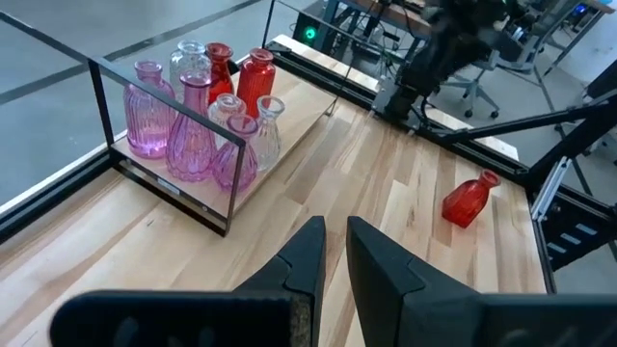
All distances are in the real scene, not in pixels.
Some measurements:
The segment joining the spot at (x=178, y=149) and the spot at (x=133, y=229) has a length of 12.1 centimeters.
Of the two, the spot at (x=256, y=77) and the spot at (x=235, y=122), the farther is the spot at (x=256, y=77).
distance from the spot at (x=235, y=122) to the spot at (x=324, y=213) is roughly 22.5 centimeters
In this image, the depth of the spot at (x=178, y=149) is roughly 40.2 centimeters.
Of the spot at (x=525, y=58) and the spot at (x=133, y=229), the shallower in depth is the spot at (x=133, y=229).
Measured from the camera, the spot at (x=258, y=71) is 45.9 centimeters away.
The depth at the spot at (x=324, y=213) is 52.0 centimeters.
